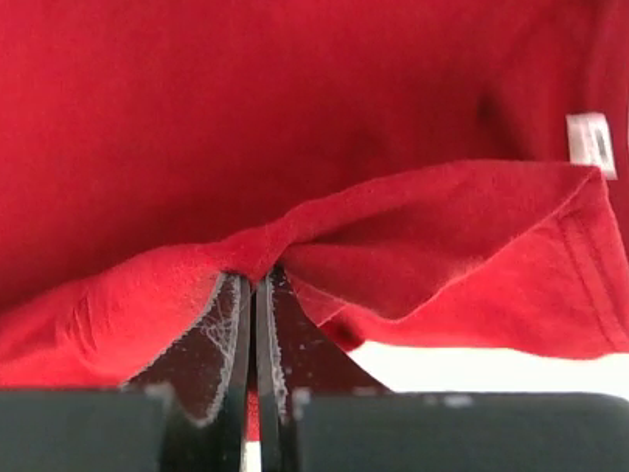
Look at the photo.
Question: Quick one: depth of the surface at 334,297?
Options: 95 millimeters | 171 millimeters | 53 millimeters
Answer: 171 millimeters

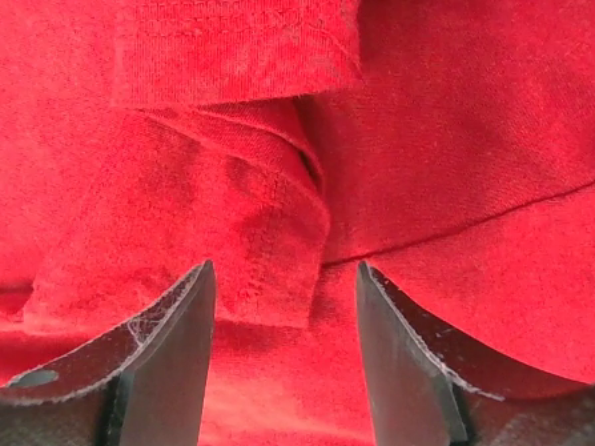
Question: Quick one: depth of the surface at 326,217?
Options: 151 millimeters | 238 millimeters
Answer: 151 millimeters

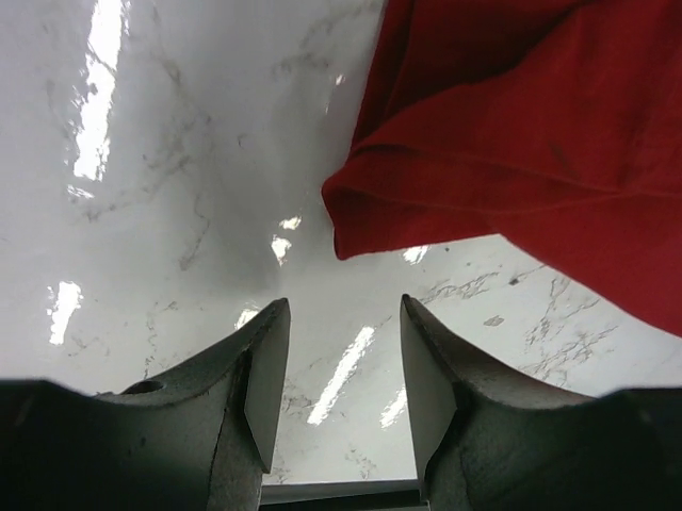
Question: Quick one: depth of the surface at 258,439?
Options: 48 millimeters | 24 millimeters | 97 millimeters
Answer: 97 millimeters

